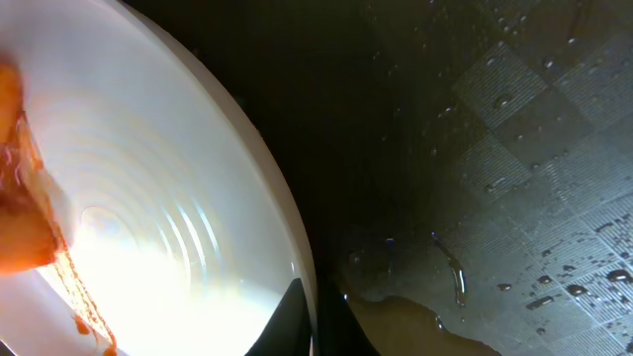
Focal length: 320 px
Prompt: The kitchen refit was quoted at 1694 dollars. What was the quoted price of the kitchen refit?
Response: The kitchen refit was quoted at 1694 dollars.

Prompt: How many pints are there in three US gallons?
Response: There are 24 US pints in three US gallons.

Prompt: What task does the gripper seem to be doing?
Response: It seems to be gripping a plate by its rim, perhaps to pick it up or put it down.

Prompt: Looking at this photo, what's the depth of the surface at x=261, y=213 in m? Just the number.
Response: 0.094

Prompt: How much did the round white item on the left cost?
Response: The photo can't show what it cost, so I can't tell.

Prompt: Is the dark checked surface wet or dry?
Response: Wet, with scattered drops

